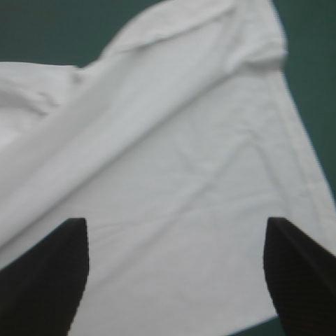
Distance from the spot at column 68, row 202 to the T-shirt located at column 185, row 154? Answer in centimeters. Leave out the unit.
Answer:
13.7
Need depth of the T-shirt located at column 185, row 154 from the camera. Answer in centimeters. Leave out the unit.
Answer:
39.8
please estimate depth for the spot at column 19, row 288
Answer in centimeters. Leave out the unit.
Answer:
7.7
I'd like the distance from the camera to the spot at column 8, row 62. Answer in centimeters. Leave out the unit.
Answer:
38.6
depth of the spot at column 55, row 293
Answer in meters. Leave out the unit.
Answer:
0.093
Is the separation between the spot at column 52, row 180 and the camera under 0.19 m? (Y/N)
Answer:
N.
